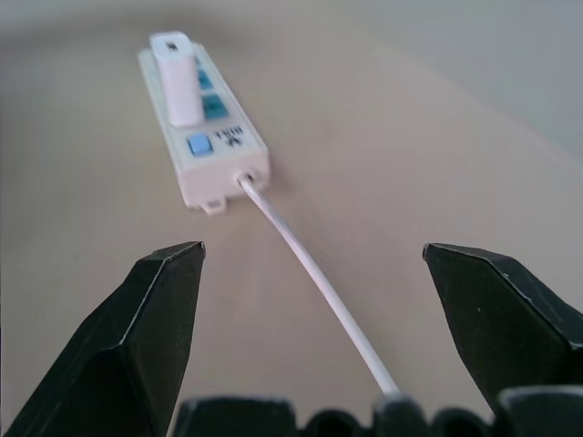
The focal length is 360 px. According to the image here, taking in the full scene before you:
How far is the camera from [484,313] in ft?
0.252

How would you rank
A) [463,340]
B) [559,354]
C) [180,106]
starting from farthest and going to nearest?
[180,106] > [463,340] > [559,354]

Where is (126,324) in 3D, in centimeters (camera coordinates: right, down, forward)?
(-2.7, 1.8, 6.0)

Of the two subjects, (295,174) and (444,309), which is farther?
(295,174)

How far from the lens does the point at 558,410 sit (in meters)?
0.046

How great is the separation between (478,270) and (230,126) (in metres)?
0.190

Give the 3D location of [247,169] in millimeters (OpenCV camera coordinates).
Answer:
(-25, -30, 225)

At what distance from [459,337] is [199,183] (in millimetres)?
167

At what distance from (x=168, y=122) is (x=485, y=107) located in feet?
0.983

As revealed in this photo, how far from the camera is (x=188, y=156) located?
0.698ft

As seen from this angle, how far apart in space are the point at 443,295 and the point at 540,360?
3.4 cm

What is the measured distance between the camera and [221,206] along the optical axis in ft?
0.780

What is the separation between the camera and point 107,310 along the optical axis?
0.063m

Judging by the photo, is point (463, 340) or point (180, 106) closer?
point (463, 340)

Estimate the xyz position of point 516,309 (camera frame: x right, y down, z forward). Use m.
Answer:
(0.043, 0.017, 0.066)

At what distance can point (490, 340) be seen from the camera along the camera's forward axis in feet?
0.244

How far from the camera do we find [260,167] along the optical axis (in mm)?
228

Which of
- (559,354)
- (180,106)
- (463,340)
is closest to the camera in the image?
(559,354)

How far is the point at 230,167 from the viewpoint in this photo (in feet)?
0.718

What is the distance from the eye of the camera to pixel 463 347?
0.084 m

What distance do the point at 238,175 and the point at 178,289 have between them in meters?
0.149

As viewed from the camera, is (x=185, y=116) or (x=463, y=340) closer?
(x=463, y=340)

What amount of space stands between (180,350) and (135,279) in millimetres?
22
